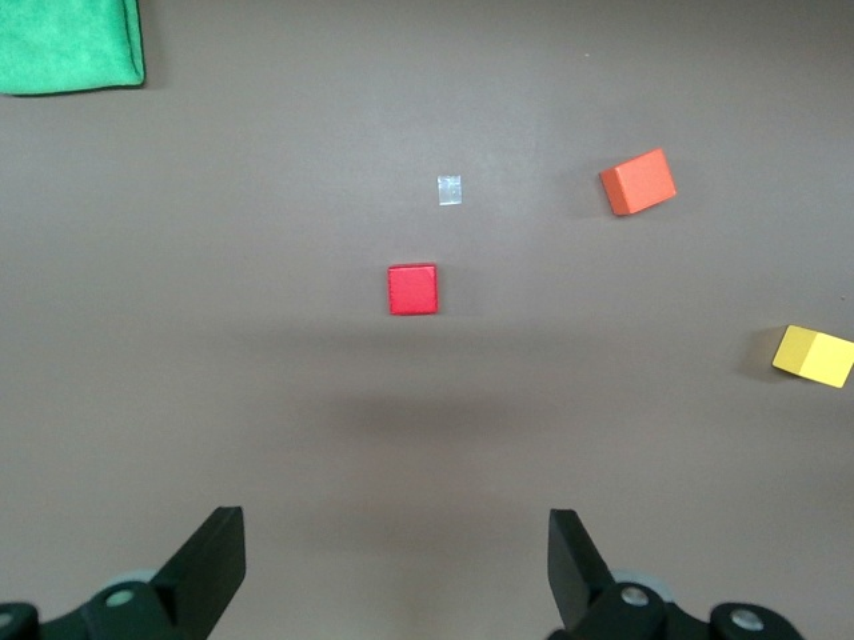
Input: What is the forward (approach-axis) distance from the jaw tips to the red block at <414, 283>?
Output: About 14.6 in.
